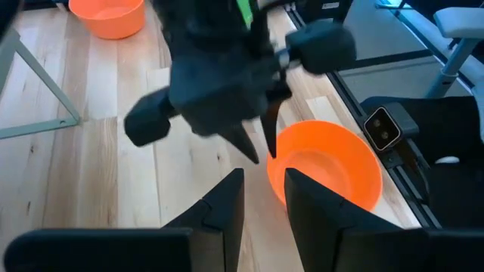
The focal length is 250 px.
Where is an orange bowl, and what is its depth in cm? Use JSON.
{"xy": [321, 149], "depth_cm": 29.6}
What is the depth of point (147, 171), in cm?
29.4
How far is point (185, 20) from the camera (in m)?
0.16
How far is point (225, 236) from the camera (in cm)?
6.1
